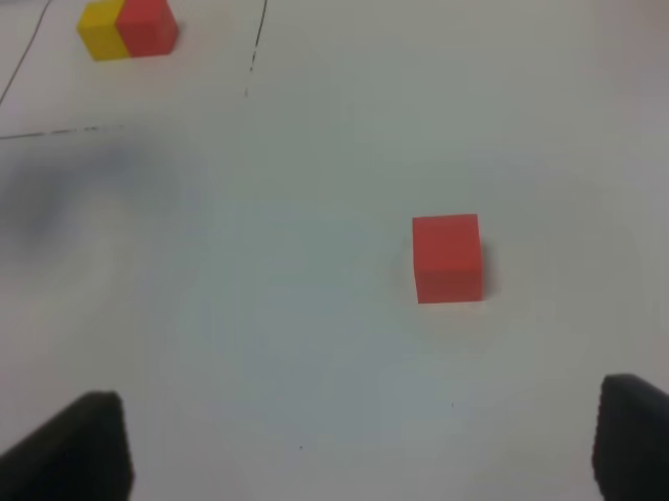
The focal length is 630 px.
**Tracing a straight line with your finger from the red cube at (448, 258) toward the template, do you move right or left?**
Left.

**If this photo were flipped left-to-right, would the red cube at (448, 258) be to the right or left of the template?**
Left.

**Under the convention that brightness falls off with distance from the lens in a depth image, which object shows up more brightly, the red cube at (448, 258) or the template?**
The red cube.

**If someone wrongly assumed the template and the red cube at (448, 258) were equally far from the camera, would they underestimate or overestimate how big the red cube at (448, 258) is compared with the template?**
Overestimate.

